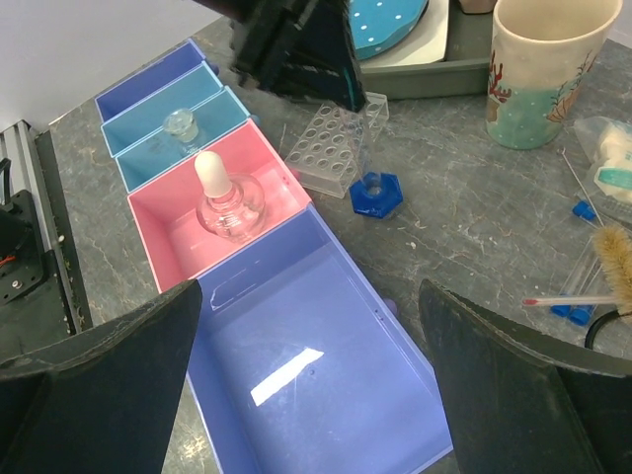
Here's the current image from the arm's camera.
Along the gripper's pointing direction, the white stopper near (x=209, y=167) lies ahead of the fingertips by 8.3 in.
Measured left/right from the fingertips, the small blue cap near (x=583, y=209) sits 10.0 in to the right.
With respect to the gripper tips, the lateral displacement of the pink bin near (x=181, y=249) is 6.2 in to the left.
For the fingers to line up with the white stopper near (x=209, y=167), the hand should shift 3.8 in to the left.
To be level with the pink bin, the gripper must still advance 8.4 in.
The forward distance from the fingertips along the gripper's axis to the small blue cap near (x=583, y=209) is 6.7 in.
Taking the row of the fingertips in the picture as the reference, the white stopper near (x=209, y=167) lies above it.
